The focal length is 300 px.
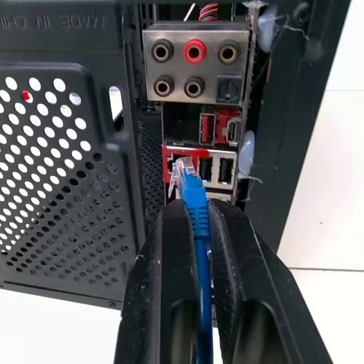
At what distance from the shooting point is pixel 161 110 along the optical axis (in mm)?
118

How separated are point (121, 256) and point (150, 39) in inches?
4.46

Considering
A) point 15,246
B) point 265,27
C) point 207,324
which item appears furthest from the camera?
point 15,246

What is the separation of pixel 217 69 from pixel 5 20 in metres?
0.075

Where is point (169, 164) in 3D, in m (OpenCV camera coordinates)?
(-0.006, -0.008, 0.129)

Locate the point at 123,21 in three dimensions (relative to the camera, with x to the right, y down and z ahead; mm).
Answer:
(-19, -52, 96)

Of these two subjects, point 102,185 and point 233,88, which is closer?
point 233,88

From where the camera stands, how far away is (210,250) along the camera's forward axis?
82 mm

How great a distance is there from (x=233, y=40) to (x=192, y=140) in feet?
0.135

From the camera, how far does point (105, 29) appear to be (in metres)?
0.097

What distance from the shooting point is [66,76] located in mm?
106

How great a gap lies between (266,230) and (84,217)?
0.090 m

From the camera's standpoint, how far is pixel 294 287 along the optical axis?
0.063 m

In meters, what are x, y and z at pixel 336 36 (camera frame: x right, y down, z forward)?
(0.046, -0.044, 0.091)

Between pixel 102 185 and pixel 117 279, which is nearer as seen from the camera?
pixel 102 185

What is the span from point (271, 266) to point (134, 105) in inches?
3.06

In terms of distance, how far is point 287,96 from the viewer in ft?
0.344

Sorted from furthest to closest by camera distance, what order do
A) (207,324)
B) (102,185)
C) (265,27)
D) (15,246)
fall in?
(15,246) → (102,185) → (265,27) → (207,324)

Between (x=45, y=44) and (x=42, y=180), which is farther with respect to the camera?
(x=42, y=180)

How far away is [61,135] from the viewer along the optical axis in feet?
0.402

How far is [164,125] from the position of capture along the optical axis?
120 millimetres

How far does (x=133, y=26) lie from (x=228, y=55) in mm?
33

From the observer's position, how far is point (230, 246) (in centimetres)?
6.8
